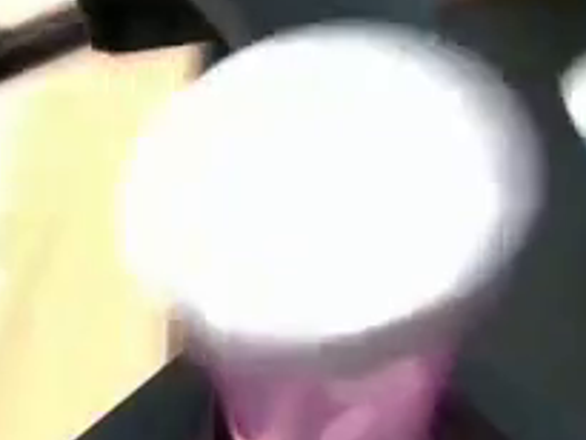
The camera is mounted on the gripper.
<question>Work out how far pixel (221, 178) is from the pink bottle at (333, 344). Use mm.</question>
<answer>About 16 mm, straight-line.</answer>
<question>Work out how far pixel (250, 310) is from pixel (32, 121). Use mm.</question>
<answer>About 406 mm, straight-line.</answer>
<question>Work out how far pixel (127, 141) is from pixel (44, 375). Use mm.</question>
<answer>About 113 mm, straight-line.</answer>
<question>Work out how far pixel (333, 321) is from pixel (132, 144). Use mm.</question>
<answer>About 349 mm, straight-line.</answer>
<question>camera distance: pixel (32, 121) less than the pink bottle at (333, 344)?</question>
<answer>no</answer>
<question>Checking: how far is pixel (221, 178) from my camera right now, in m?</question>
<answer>0.073 m, roughly.</answer>
